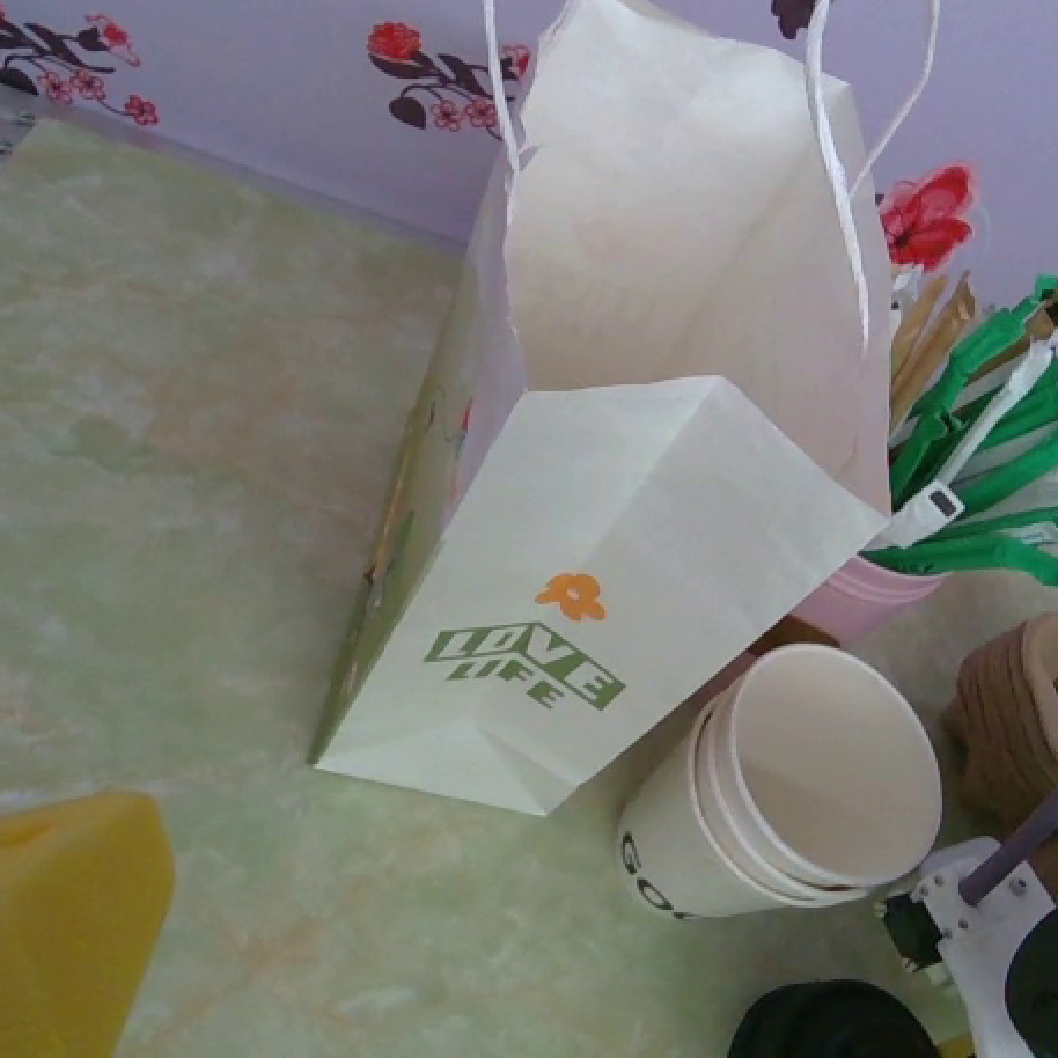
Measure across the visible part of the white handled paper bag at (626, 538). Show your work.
True span: about 32.7 cm
Endpoints: (541, 812), (777, 53)
Apparent span = sqrt((777 - 541)^2 + (812 - 53)^2) = 795 px
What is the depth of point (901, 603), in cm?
38.8
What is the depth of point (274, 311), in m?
0.521
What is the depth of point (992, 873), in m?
0.294
